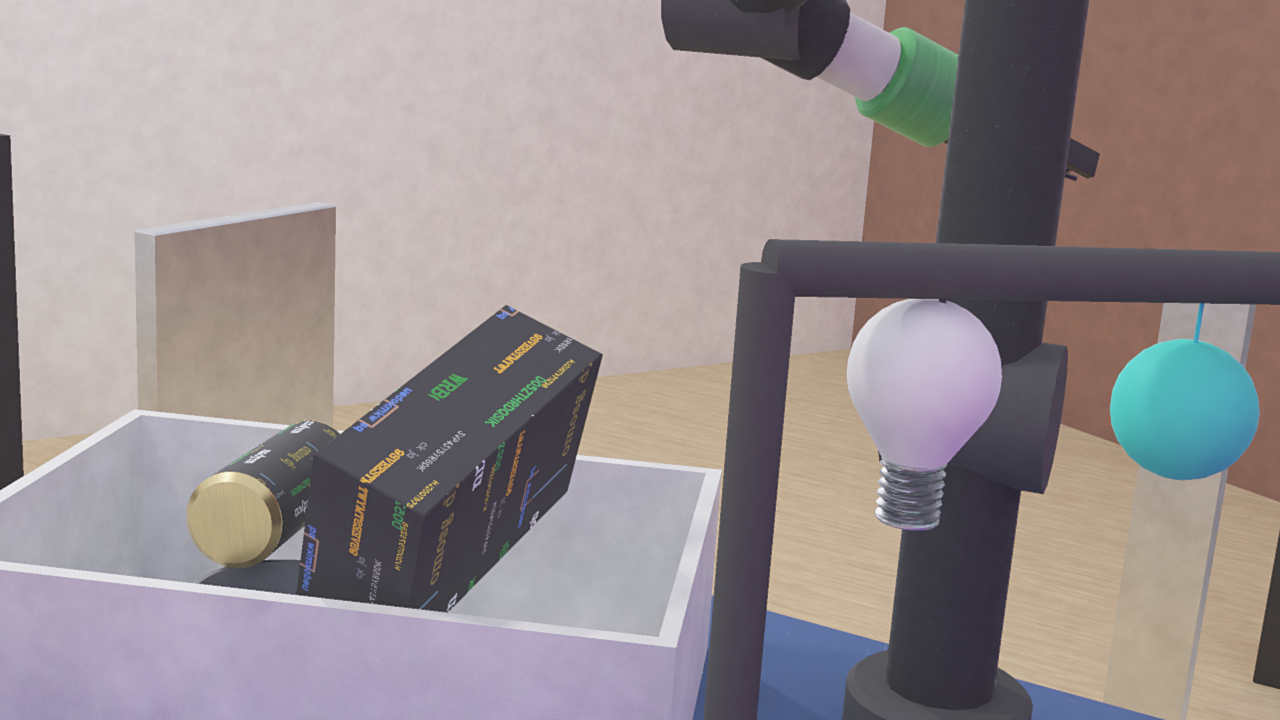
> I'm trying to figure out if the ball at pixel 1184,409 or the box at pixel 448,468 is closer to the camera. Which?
ball
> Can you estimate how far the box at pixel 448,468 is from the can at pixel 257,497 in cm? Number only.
14.1
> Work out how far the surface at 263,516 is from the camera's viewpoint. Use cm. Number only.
81.0
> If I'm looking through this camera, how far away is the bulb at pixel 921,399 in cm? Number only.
56.4
